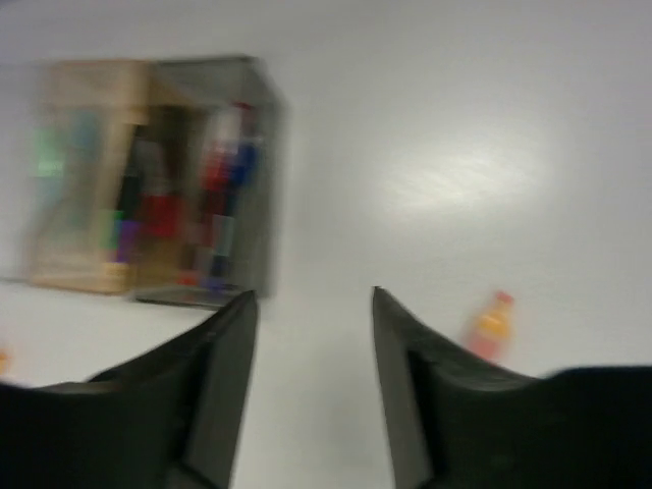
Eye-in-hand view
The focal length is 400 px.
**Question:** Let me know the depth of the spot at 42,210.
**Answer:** 0.353 metres

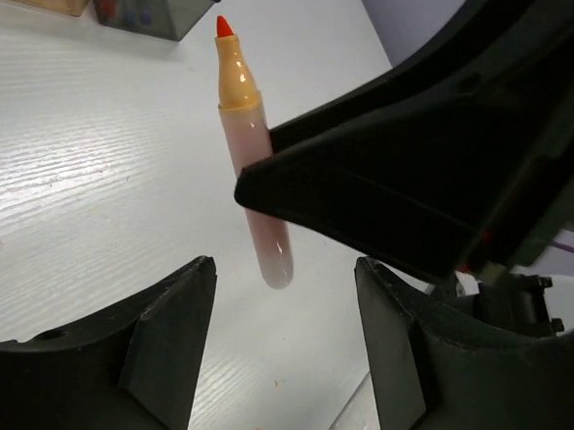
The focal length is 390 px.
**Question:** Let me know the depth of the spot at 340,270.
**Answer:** 0.415 metres

